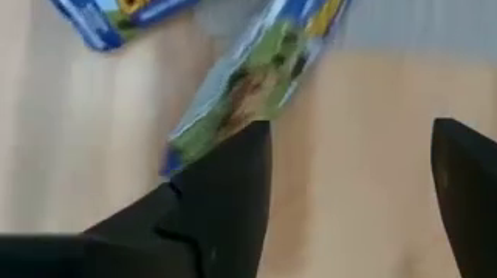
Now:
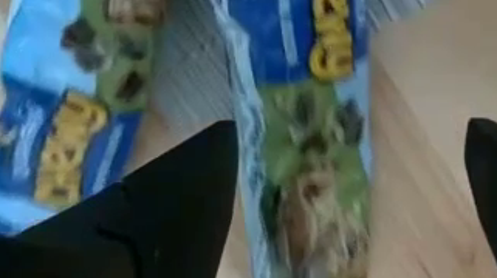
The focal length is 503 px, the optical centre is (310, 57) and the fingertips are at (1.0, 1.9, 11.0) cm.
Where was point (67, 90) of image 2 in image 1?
out of view
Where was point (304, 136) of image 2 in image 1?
[280, 51]
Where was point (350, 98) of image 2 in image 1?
[309, 52]
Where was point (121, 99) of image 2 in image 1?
out of view
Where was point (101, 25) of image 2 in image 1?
out of view
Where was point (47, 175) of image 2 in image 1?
out of view
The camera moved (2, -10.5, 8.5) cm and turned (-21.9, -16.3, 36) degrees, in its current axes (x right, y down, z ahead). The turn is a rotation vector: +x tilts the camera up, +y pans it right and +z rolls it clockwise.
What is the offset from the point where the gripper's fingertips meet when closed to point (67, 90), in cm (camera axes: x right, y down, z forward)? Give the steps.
Same point in image 1: out of view, so can't triangulate
Depth ≈ 11.7 cm
Right of the camera = (x - centre x) · depth / focal length = (67 - 310) · 11.7 / 503 = -5.7 cm
Down from the camera = (y - centre y) · depth / focal length = (90 - 57) · 11.7 / 503 = 0.8 cm
Offset = (right, down, depth) - fingertips = (-5.7, 0.8, 11.7) - (1.0, 1.9, 11.0) = (-6.7, -1.1, 0.7) cm
Would closing now pinch that exact spot? no
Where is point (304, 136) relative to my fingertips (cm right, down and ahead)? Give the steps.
Same point in image 1: (280, 51)
Lens distortion: small
With the camera's turn undone = (280, 51) rotated by (21.9, 16.3, -36) degrees = (359, -168)
Parallax in y = -168 - 136 = -304 px
Pixels from centre = -168 - 57 = -225 px
Depth = (focal length · move down - pixels from centre · move ahead) / parallax = (503 · (-10.5) - (-225) · 8.5) / (-304) = (-5281.5 - (-1912.5)) / (-304) = -3369 / (-304) = 11.1 cm
Right of the camera = (x - centre x) · depth / focal length = (304 - 310) · 11.1 / 503 = -0.1 cm
Down from the camera = (y - centre y) · depth / focal length = (136 - 57) · 11.1 / 503 = 1.7 cm
Offset = (right, down, depth) - fingertips = (-0.1, 1.7, 11.1) - (1.0, 1.9, 11.0) = (-1.1, -0.2, 0.1) cm
Would closing now pinch that exact spot? yes
